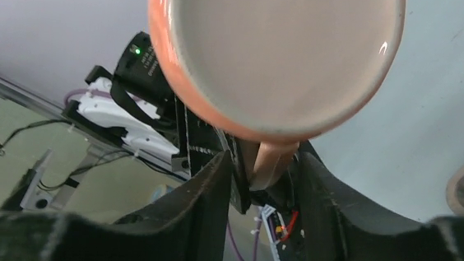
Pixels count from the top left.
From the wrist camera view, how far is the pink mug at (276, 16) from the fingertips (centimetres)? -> 7 centimetres
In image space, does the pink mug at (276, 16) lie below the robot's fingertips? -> no
